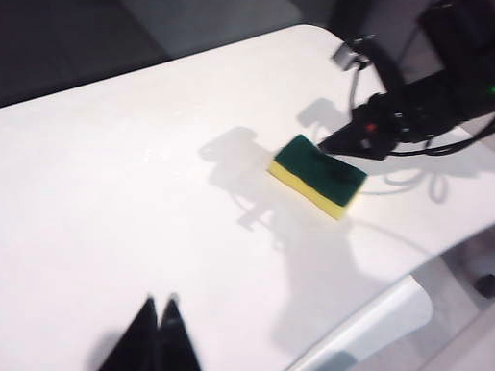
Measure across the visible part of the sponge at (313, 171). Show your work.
True size ~ 10.2 cm
Edge pixels: (282, 150), (352, 197)
Apparent size = sqrt((352 - 282)**2 + (197 - 150)**2) = 84 px
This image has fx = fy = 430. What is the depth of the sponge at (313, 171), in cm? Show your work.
Depth = focal length * true size / apparent size = 430 * 10.2 / 84 = 52.2 cm
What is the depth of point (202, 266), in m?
0.46
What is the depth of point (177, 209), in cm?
50.5
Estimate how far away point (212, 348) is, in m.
0.40
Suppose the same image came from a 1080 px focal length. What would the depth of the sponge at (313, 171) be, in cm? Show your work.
Depth = focal length * true size / apparent size = 1080 * 10.2 / 84 = 131.1 cm
